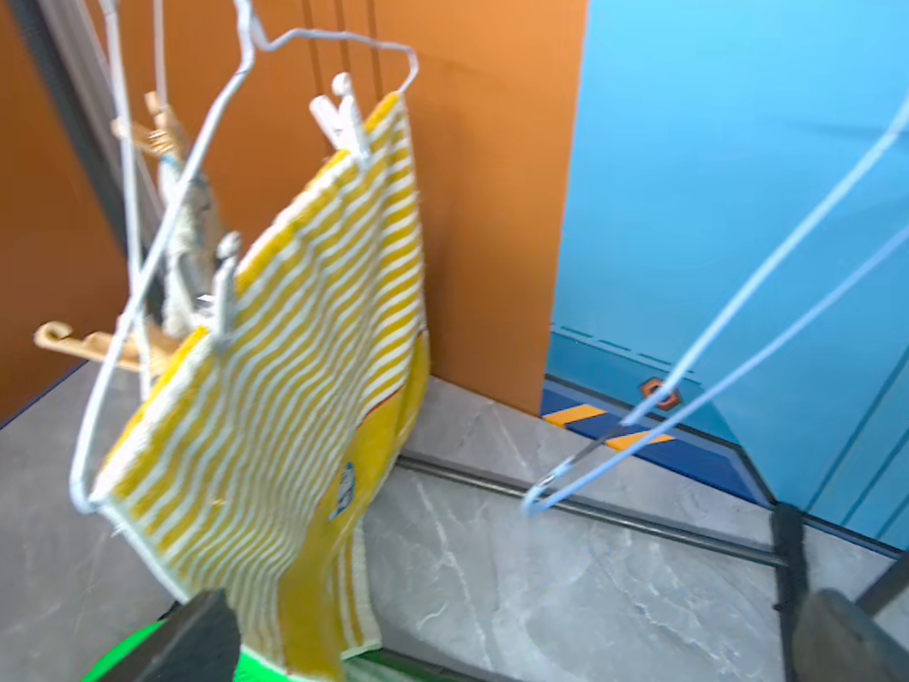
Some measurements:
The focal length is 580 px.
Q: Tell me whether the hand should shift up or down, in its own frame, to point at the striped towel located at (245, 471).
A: down
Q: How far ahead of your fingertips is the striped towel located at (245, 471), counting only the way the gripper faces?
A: 8.2 in
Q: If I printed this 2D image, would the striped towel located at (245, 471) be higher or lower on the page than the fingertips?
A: higher
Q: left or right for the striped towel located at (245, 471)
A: left
